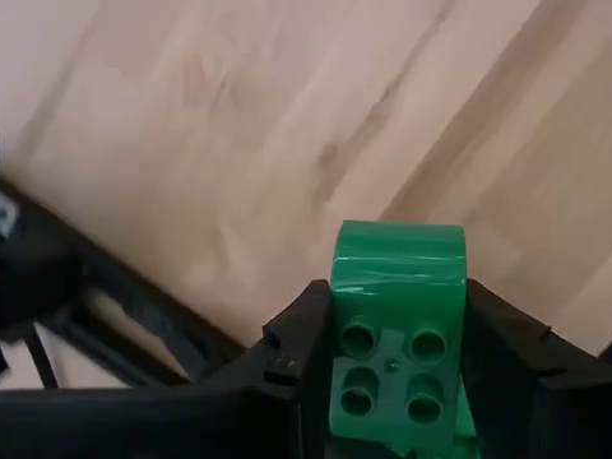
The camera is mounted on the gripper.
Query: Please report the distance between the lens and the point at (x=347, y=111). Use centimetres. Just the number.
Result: 27.6
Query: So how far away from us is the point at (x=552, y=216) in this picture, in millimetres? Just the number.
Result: 264
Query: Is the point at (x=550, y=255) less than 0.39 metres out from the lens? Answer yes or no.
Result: yes
